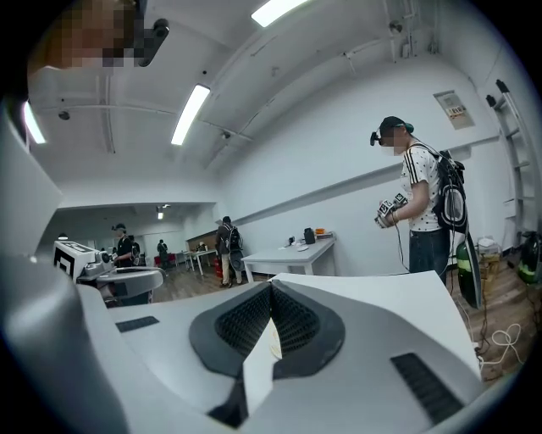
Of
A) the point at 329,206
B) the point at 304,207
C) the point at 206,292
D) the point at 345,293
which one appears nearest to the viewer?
the point at 345,293

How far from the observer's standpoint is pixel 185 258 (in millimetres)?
4819

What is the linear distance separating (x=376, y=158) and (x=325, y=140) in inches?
29.36

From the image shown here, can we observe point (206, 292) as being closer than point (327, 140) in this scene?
No

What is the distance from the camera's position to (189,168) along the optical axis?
9.444 feet

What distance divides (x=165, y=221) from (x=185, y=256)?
2.06 meters

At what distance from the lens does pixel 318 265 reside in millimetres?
1996

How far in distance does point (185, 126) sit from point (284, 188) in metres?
1.89

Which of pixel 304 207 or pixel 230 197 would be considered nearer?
pixel 304 207

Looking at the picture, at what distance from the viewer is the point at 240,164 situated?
2834mm

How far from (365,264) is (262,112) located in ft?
9.77

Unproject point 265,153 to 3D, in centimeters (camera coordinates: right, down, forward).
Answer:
(-13.5, -127.6, 234.4)

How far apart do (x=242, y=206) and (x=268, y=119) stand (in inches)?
74.69

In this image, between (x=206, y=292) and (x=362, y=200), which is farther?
(x=206, y=292)

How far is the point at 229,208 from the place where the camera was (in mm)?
3253

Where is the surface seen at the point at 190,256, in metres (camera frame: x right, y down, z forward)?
(-3.027, 1.414, 4.213)

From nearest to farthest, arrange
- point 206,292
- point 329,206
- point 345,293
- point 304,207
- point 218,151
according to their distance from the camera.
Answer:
point 345,293
point 329,206
point 304,207
point 206,292
point 218,151

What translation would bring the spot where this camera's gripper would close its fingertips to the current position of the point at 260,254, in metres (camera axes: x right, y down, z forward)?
(-0.159, 0.450, 1.629)

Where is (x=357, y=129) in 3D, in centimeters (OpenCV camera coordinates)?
(113.6, -118.7, 132.1)

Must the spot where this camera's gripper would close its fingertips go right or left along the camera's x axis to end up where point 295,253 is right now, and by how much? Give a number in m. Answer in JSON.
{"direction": "right", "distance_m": 0.260}

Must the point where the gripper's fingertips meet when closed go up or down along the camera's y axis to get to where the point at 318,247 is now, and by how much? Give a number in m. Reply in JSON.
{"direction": "down", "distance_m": 0.270}

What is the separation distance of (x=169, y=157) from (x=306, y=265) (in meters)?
3.73

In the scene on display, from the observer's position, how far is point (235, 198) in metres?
3.07

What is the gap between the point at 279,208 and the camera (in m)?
2.40

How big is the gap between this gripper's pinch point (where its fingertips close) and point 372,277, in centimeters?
59.2

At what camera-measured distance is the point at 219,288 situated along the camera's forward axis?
2.47 metres

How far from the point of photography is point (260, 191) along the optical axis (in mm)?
2525
